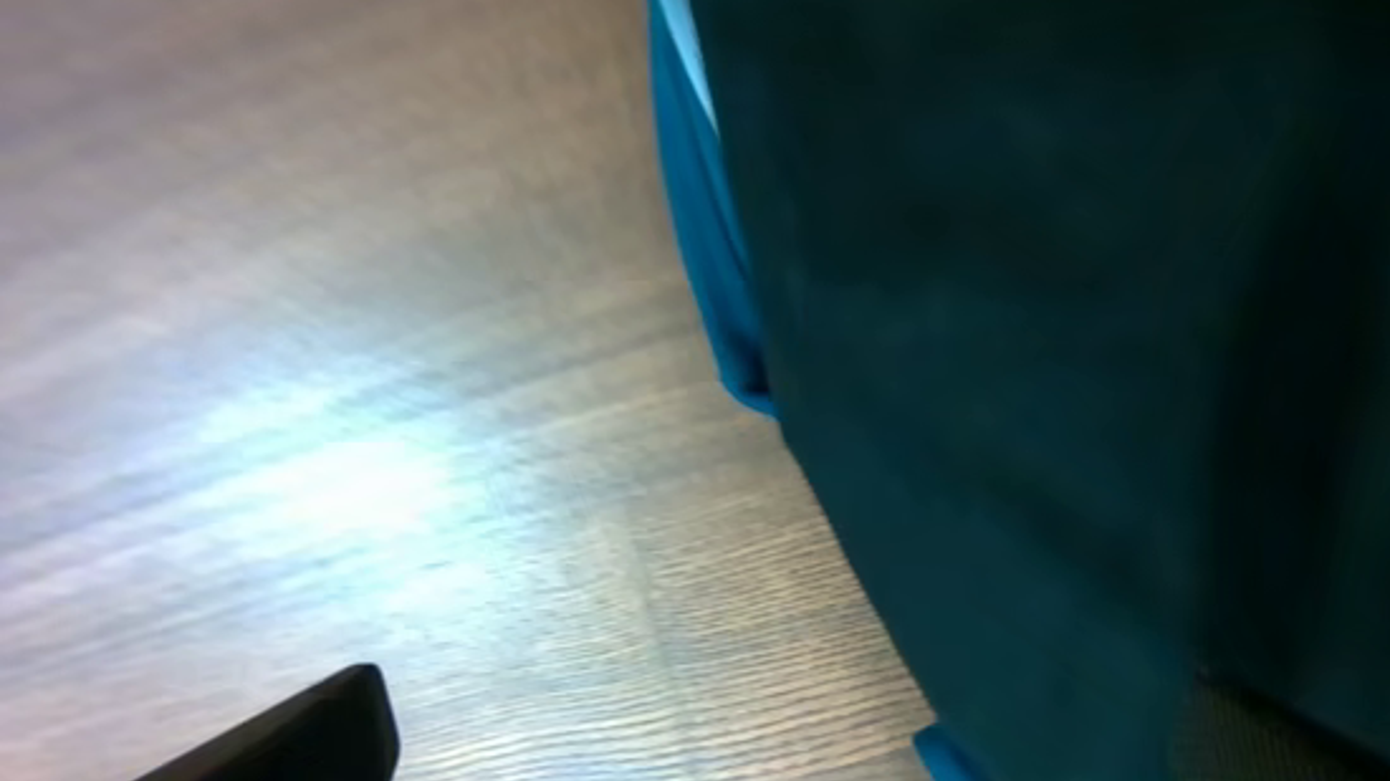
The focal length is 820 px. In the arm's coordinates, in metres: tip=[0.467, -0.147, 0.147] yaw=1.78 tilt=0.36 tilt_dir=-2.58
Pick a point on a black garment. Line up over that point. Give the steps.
Black garment: pixel (1176, 205)
Spot straight below the gripper: (851, 536)
Gap right in the picture ≈ 0.058 m
Gap up in the picture ≈ 0.066 m
Picture right, in the arm's axes = (cos(yaw), sin(yaw)) = (cos(1.78), sin(1.78)) = (-0.208, 0.978)
Picture up, in the arm's axes = (-sin(yaw), cos(yaw)) = (-0.978, -0.208)
Move = gap right × picture right + gap up × picture up = 0.058 × (-0.208, 0.978) + 0.066 × (-0.978, -0.208) = (-0.077, 0.043) m
Goal = tip + move = (0.467, -0.147) + (-0.077, 0.043) = (0.390, -0.104) m
Distance to move = √((-0.077)² + 0.043²) = 0.088 m
Lined up to begin with (within 0.02 m)? 0.088 ≥ 0.02, so no
